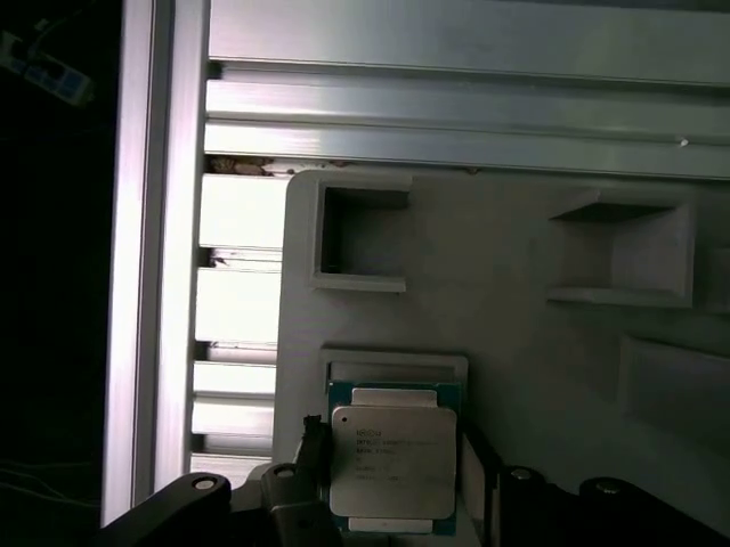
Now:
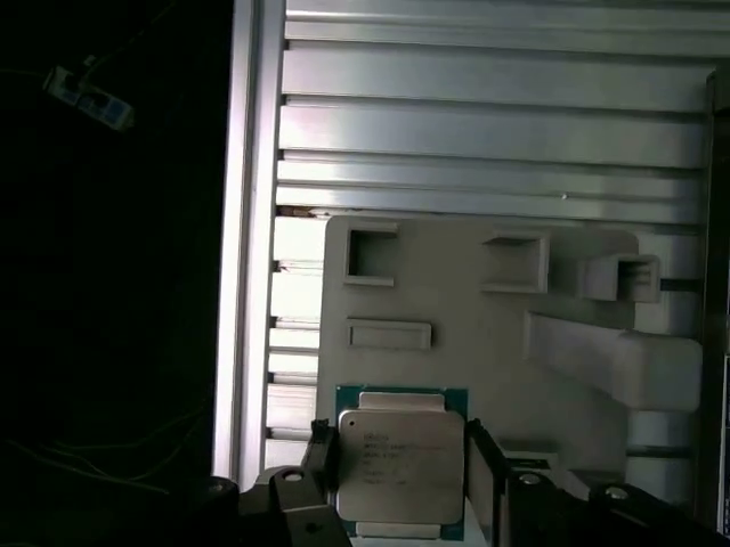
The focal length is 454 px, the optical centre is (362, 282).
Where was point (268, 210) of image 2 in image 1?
[191, 167]
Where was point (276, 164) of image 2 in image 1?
[204, 87]
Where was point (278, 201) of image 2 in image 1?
[208, 147]
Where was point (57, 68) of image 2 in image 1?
[4, 34]
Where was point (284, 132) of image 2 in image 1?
[217, 32]
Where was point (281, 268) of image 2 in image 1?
[216, 260]
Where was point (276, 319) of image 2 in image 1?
[208, 345]
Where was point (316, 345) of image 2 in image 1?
[272, 390]
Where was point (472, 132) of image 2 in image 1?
[531, 35]
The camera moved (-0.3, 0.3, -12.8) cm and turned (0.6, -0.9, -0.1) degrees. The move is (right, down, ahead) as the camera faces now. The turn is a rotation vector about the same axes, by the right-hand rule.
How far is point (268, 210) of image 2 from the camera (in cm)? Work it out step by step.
In image 1: (191, 167)
Lens distortion: small
With the camera's turn undone = (191, 167) rotated by (-0.6, 0.9, 0.1) degrees = (200, 172)
Disparity in x = 200 − 268 = -68 px
Pixels from centre = 200 − 362 = -162 px
Depth = (focal length × move right − pixels from centre × move ahead) / disparity = (454 × (-0.3) − (-162) × (-12.8)) / (-68) = (-136.2 − 2073.6) / (-68) = -2209.8 / (-68) = 32.5 cm
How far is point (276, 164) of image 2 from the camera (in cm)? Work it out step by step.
In image 1: (204, 87)
Lens distortion: small
With the camera's turn undone = (204, 87) rotated by (-0.6, 0.9, 0.1) degrees = (213, 93)
Disparity in y = 93 − 164 = -71 px
Pixels from centre = 93 − 282 = -189 px
Depth = (focal length × move down − pixels from centre × move ahead) / disparity = (454 × 0.3 − (-189) × (-12.8)) / (-71) = (136.2 − 2419.2) / (-71) = -2283 / (-71) = 32.2 cm
